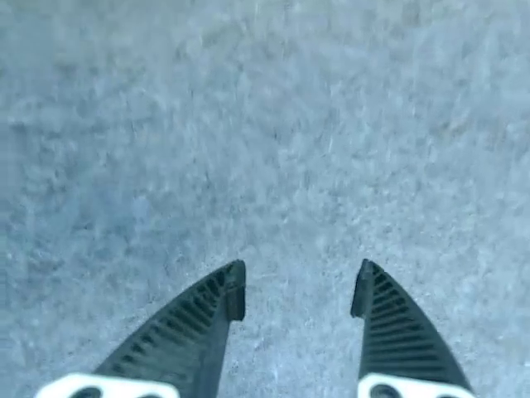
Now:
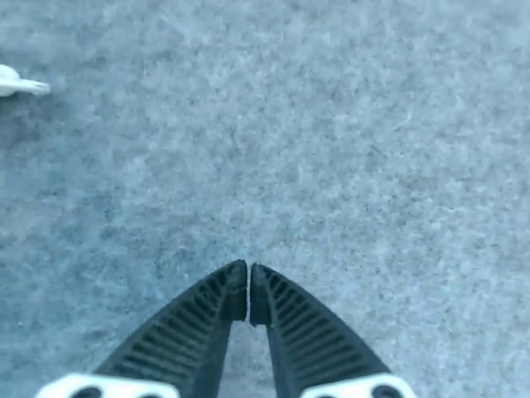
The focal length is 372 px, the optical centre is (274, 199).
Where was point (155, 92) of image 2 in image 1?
[146, 147]
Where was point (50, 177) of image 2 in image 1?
[80, 218]
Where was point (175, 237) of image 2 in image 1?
[176, 249]
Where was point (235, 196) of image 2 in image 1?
[214, 216]
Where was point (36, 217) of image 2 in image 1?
[76, 247]
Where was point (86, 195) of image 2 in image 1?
[109, 227]
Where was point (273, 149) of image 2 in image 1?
[237, 180]
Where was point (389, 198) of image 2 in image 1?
[320, 206]
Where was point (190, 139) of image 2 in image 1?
[176, 179]
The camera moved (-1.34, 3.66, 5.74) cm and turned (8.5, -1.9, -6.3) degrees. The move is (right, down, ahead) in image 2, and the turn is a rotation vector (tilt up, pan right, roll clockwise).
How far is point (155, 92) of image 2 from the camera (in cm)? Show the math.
Same point in image 1: (146, 147)
Lens distortion: small
Corrected for the turn = (146, 147) rotated by (-8.5, 1.9, 6.3) degrees = (164, 190)
Disparity in y = 190 - 92 = 98 px
Pixels from centre = 190 - 199 = -9 px
Depth = (focal length * move down - pixels from centre * move ahead) / disparity = (372 * 3.66 - (-9) * 5.74) / 98 = (1361.52 - (-51.66)) / 98 = 1413.18 / 98 = 14.4 cm
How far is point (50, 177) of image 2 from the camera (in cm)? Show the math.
Same point in image 1: (80, 218)
Lens distortion: small
Corrected for the turn = (80, 218) rotated by (-8.5, 1.9, 6.3) degrees = (89, 252)
Disparity in y = 252 - 177 = 75 px
Pixels from centre = 252 - 199 = 53 px
Depth = (focal length * move down - pixels from centre * move ahead) / disparity = (372 * 3.66 - 53 * 5.74) / 75 = (1361.52 - 304.22) / 75 = 1057.3 / 75 = 14.1 cm
